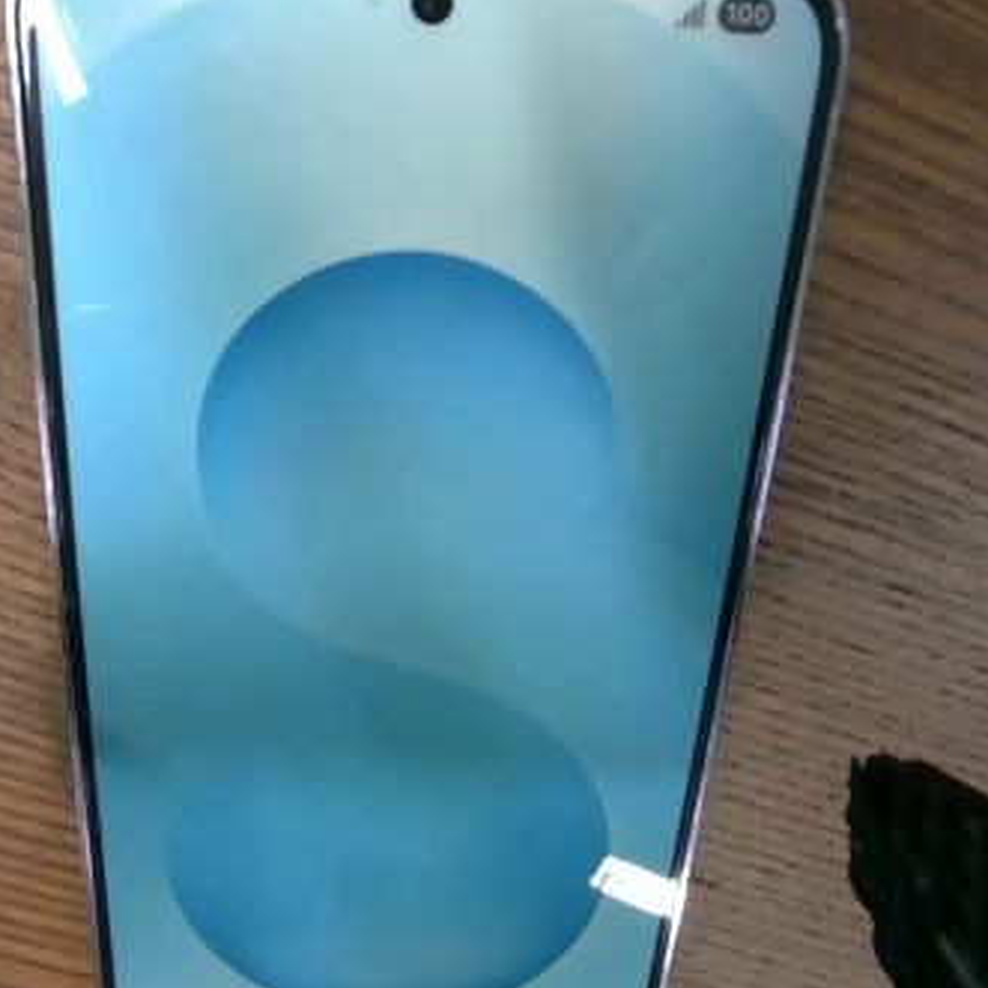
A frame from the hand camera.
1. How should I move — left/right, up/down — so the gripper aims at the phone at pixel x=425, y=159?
0.1 centimetres to the right; 5.8 centimetres up.
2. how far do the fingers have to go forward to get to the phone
1.9 centimetres.
